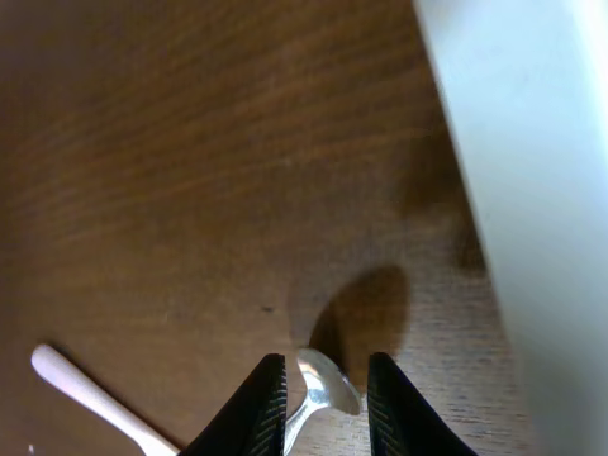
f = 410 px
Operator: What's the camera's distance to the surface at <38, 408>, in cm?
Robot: Roughly 29.8 cm.
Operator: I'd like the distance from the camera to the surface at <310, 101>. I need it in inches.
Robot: 4.6 in or so.
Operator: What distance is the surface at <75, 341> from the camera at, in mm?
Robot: The camera is 239 mm from the surface at <75, 341>.
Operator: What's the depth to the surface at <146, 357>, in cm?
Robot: About 20.0 cm from the camera.
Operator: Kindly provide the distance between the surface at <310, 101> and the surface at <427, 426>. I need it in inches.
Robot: I get 3.5 in.
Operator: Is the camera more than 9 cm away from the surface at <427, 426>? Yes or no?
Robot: No.
